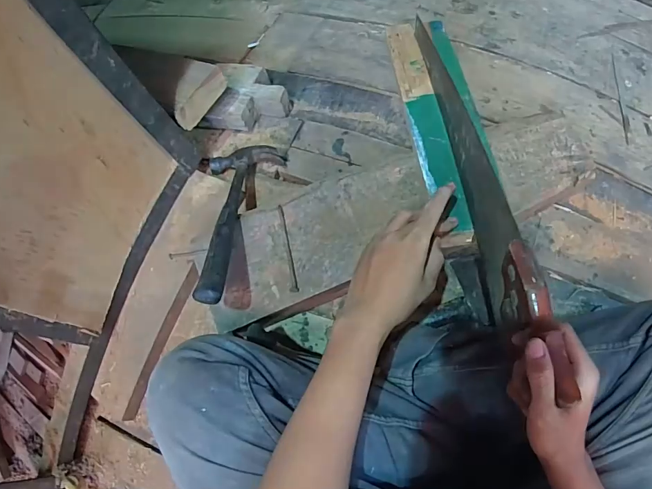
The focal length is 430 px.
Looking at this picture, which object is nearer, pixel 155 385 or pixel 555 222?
pixel 155 385

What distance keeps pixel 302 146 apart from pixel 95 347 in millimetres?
451

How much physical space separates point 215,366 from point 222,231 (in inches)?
7.63

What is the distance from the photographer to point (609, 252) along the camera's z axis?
1.788 ft

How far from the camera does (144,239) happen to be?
0.620 metres

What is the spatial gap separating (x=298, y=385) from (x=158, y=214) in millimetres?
379

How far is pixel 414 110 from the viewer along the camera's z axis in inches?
21.05

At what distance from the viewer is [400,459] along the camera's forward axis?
0.405 metres

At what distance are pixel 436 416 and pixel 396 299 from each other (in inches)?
6.39

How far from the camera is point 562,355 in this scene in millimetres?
286

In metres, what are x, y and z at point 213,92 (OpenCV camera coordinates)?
(-0.176, -0.231, 0.604)

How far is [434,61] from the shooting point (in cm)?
52.8

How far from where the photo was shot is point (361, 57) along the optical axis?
73.3cm

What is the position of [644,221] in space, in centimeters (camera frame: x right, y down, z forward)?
(50.7, -5.9, 55.3)

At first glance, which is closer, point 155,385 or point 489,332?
point 155,385

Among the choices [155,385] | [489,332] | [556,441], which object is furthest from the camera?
[489,332]

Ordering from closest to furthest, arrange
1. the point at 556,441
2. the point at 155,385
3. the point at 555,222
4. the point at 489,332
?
the point at 556,441, the point at 155,385, the point at 489,332, the point at 555,222

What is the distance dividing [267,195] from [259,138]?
11.8cm

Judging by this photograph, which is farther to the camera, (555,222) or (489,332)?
(555,222)

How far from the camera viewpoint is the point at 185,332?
62.9 centimetres

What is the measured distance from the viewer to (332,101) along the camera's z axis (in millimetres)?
706

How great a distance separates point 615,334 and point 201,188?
1.961ft

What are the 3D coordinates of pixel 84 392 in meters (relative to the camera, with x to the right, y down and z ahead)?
(-0.400, 0.209, 0.573)
